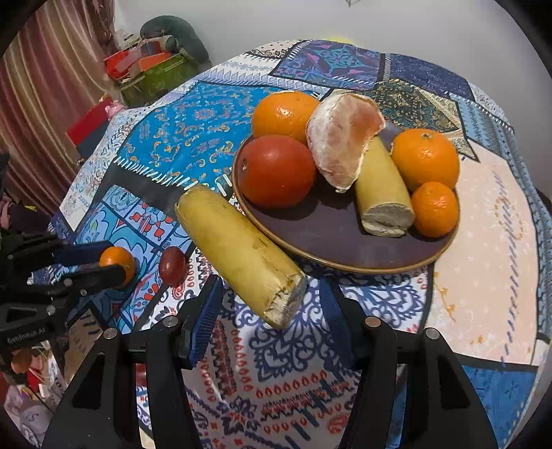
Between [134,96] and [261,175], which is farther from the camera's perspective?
[134,96]

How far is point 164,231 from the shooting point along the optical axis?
0.551 ft

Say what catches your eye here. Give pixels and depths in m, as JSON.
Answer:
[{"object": "dark red grape", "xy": [172, 266], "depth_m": 0.133}, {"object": "smaller", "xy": [435, 209], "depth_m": 0.101}, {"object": "large orange", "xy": [285, 112], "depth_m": 0.139}, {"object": "brown plate", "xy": [331, 238], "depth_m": 0.132}, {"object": "tomato", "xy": [277, 170], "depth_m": 0.115}]

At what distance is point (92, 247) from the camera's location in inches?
5.17

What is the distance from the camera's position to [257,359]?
10.4 centimetres

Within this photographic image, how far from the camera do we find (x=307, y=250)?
0.383ft

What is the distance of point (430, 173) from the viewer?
11.6cm

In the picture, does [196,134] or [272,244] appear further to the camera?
[196,134]

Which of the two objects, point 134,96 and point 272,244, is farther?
point 134,96

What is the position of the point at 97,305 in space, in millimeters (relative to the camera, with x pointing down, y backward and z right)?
(68, -133, -152)

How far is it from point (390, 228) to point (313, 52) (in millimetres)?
445

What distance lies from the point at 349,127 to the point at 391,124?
112 millimetres

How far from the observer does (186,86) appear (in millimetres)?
348

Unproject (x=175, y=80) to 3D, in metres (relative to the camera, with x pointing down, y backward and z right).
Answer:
(-0.984, -1.064, -0.627)

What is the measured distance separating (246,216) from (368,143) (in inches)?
4.09

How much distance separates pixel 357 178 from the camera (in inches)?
5.13

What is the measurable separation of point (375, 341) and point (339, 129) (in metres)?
0.115

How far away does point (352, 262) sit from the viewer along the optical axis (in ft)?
0.363
